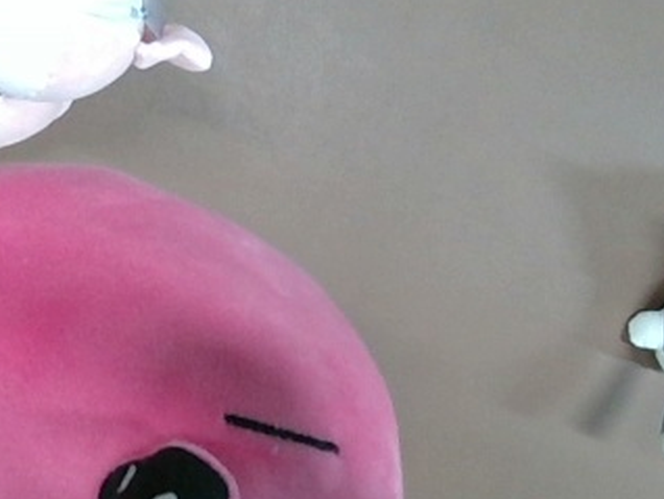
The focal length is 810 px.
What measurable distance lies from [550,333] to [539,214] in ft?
0.41

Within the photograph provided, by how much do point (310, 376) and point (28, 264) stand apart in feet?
0.23

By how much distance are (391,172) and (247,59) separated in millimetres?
154

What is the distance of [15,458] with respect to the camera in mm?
159

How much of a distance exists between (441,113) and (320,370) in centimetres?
50.7

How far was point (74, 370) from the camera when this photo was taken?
167mm

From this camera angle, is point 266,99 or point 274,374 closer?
point 274,374

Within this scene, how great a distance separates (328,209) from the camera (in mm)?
641

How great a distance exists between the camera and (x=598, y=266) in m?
0.81

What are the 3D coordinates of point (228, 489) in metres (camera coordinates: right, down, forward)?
(-0.020, 0.046, 0.151)

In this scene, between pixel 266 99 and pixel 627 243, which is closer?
pixel 266 99

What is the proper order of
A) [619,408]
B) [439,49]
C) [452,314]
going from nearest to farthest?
1. [439,49]
2. [452,314]
3. [619,408]

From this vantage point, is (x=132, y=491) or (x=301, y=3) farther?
(x=301, y=3)

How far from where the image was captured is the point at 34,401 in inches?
6.44

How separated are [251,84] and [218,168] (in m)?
0.06

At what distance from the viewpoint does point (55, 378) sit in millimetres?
166

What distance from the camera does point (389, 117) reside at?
0.65 meters

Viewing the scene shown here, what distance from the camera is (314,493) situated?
17.6 centimetres

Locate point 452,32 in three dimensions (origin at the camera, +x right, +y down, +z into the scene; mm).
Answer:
(89, -165, 654)

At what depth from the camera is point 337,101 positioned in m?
0.62

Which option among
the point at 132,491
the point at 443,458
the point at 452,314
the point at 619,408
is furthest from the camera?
the point at 619,408

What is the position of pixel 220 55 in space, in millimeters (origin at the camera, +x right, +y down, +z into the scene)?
(-78, -133, 562)

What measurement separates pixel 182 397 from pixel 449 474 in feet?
2.21
